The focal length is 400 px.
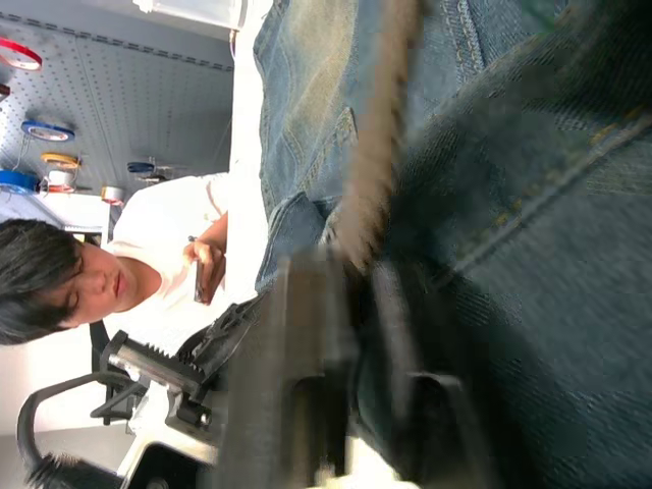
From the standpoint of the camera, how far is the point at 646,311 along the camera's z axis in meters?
0.072

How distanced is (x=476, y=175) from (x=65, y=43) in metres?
0.852

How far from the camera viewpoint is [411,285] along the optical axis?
74mm

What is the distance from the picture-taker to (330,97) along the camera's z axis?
0.248 metres

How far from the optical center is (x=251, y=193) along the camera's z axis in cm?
49.4

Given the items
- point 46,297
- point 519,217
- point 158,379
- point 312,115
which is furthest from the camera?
point 46,297

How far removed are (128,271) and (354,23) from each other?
77.0 cm

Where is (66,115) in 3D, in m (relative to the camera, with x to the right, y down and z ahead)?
(-0.595, -0.284, 0.901)

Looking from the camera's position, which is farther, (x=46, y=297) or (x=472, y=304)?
(x=46, y=297)

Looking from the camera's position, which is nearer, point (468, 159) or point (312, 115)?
point (468, 159)

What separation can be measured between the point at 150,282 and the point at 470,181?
2.876ft

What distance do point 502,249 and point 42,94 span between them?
3.344 ft

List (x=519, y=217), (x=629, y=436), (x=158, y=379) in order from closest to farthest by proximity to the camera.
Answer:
(x=629, y=436) < (x=519, y=217) < (x=158, y=379)

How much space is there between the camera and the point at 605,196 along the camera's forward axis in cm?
8.0

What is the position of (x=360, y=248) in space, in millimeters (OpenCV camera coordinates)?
(7, 2, 84)

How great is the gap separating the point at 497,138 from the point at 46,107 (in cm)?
105.1

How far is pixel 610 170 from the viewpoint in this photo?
0.080 metres

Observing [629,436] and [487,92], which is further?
[487,92]

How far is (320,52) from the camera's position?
26.8 centimetres

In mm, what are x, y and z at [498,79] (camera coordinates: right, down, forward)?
(43, -40, 99)

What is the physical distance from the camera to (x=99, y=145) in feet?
3.401

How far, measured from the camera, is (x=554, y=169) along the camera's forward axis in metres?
0.087

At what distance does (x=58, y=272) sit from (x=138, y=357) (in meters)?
0.643
